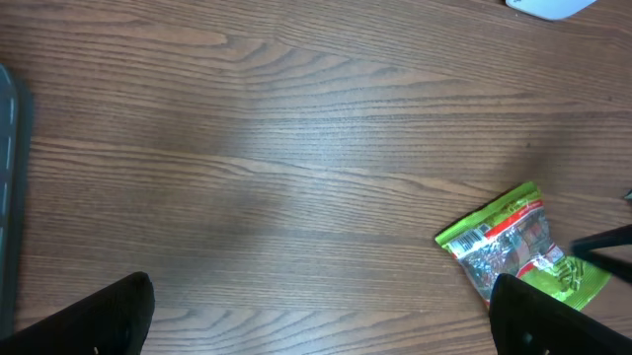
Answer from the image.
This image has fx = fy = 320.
(1) Checking: how far is point (158, 282) from my camera right now (millimetres)?
Solution: 327 millimetres
(2) Which of these two is further from the camera: point (195, 86), point (479, 140)?
Solution: point (479, 140)
(3) At what distance from the camera does point (560, 54) appear (millimetres)?
Solution: 403 millimetres
